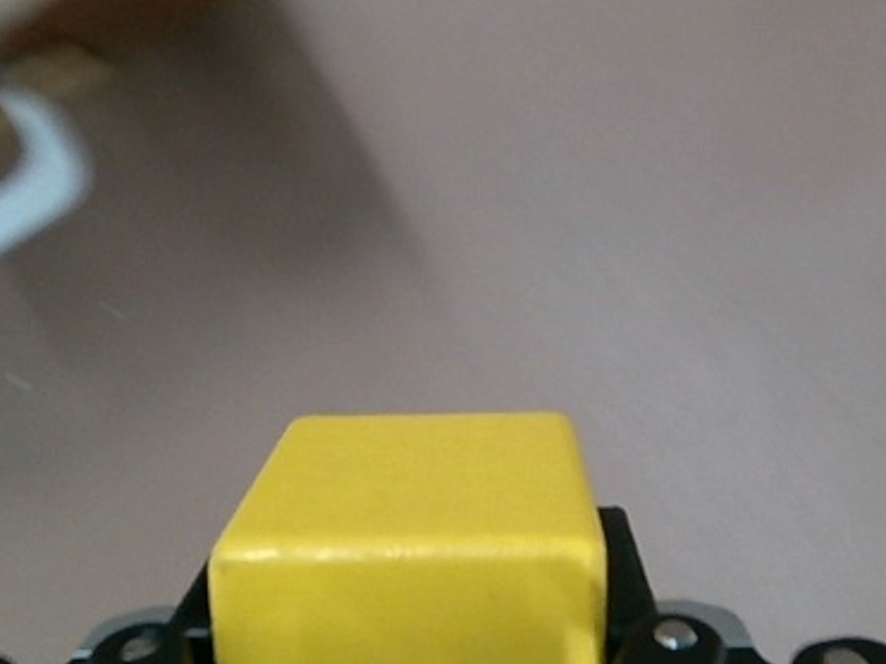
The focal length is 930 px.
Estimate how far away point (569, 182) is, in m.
0.43
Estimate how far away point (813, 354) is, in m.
0.44
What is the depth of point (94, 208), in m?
0.42
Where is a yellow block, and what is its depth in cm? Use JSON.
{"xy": [407, 569], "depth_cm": 11.6}
